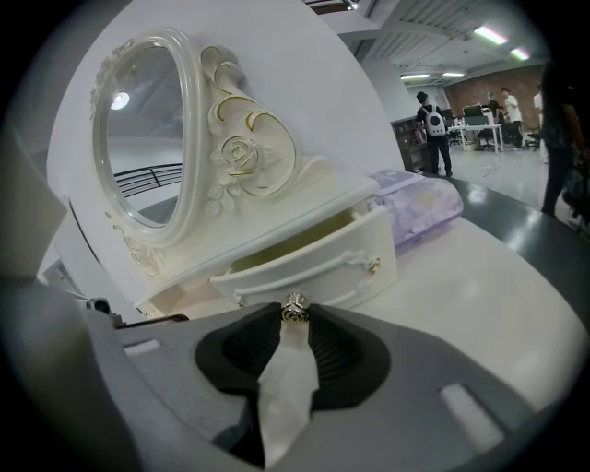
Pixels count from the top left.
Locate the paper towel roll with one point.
No paper towel roll in this image.
